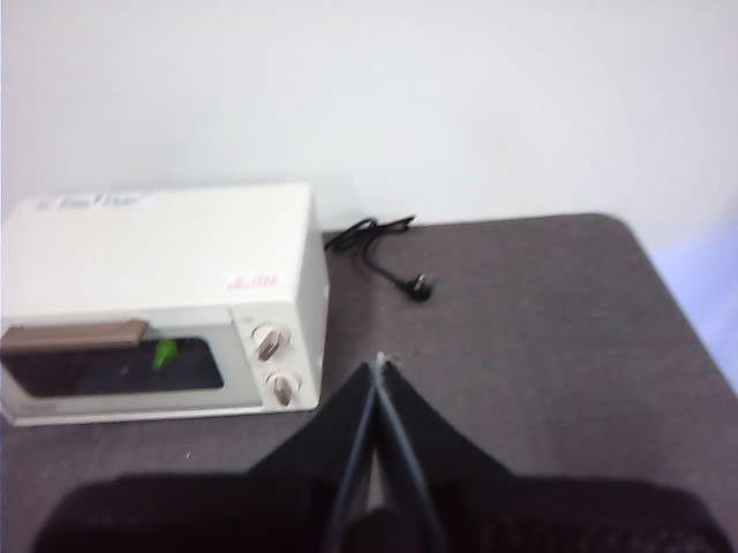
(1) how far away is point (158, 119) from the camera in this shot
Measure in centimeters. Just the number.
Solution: 76.6
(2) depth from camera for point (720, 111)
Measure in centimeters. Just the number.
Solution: 78.9
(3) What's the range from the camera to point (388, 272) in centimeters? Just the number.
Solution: 77.0
